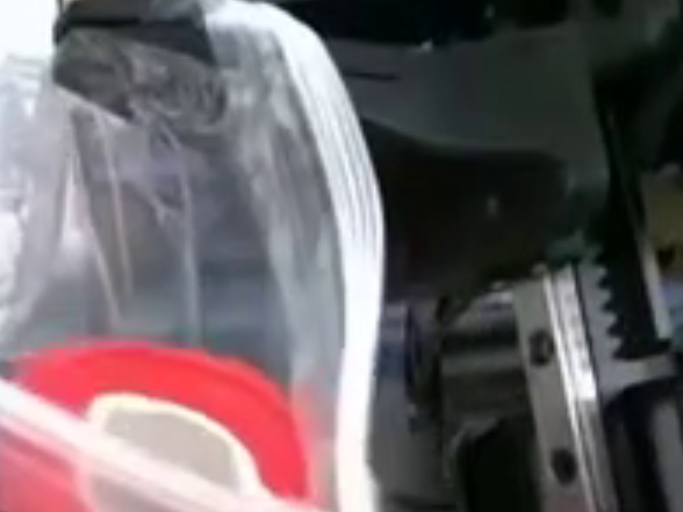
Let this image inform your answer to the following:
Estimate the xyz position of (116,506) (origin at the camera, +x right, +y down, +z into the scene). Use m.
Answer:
(-0.023, 0.025, 0.110)

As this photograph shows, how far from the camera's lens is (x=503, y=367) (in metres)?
0.21

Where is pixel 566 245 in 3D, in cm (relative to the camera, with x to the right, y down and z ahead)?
(3.2, -0.1, 17.8)

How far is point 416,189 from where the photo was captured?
0.571 feet

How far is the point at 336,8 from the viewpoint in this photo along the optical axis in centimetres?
17.4

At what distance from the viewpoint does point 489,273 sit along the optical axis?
185mm

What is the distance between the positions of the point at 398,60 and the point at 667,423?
67mm

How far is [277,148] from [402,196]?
0.106 ft

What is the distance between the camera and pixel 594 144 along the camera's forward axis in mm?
170

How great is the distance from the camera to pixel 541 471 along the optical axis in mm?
198

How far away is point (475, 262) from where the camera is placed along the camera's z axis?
0.18 m

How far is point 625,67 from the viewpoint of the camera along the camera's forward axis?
0.18 metres

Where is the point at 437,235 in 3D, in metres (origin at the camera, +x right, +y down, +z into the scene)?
(0.014, -0.003, 0.180)

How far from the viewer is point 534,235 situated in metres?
0.17
